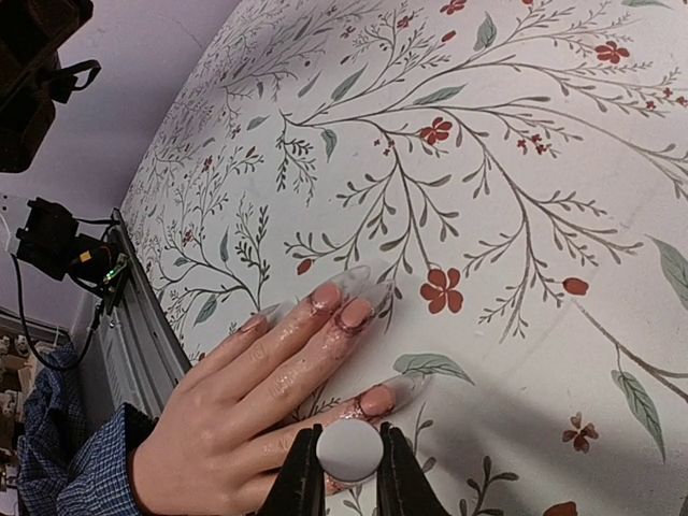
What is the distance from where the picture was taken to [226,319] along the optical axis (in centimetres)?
21.8

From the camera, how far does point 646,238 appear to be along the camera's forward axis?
86mm

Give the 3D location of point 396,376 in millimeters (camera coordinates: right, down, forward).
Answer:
(18, 43, 125)

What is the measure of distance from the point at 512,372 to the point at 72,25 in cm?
28.2

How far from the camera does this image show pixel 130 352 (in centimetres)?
31.9

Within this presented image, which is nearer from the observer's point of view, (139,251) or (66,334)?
(139,251)

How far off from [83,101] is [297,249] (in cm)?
62.9

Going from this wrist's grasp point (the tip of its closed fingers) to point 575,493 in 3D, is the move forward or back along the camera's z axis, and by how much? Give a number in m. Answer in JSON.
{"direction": "back", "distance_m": 0.017}

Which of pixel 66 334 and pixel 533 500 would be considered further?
pixel 66 334

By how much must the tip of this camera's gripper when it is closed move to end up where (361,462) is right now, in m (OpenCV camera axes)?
(0.002, -0.004, -0.017)

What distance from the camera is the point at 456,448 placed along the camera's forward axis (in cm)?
10.6

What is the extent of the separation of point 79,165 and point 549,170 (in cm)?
73.5

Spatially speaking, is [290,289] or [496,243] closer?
[496,243]

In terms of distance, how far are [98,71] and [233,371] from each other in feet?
0.912

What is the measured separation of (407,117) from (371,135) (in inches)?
0.88

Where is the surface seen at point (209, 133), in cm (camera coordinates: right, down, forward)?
(-14.6, -13.0, 35.8)

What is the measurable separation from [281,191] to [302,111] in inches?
2.54

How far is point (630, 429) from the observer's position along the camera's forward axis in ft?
0.240

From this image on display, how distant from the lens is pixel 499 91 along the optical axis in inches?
5.48

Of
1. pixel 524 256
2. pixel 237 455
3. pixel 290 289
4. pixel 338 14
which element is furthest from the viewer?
pixel 338 14

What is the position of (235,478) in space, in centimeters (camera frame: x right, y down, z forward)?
(-4.8, 9.8, 13.6)

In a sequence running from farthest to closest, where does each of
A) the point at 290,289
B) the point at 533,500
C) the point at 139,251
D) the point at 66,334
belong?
the point at 66,334
the point at 139,251
the point at 290,289
the point at 533,500

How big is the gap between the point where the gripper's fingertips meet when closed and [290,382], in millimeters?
47

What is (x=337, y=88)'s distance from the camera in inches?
8.75

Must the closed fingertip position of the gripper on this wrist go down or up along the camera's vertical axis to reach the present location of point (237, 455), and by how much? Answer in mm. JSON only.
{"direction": "down", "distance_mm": 34}

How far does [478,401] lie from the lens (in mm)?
107

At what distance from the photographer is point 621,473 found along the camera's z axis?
0.229 feet
